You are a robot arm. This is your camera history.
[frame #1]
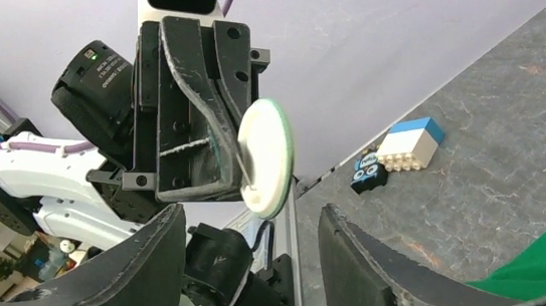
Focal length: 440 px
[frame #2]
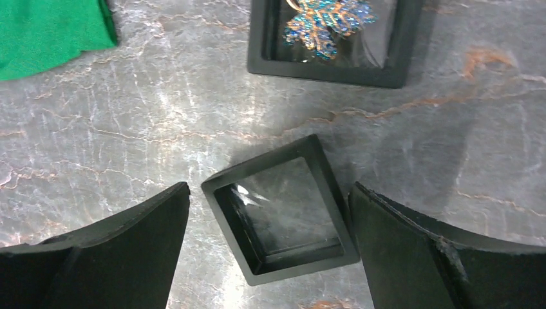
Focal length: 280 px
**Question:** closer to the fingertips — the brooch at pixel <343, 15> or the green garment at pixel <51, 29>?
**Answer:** brooch

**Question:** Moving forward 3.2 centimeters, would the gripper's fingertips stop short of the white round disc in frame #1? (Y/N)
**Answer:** N.

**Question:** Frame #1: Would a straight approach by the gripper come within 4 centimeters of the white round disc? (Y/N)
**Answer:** Y.

